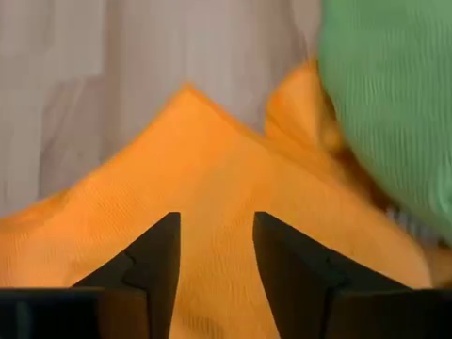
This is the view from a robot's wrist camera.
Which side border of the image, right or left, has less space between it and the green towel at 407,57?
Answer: Right.
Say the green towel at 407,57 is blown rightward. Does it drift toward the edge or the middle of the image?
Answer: The edge.
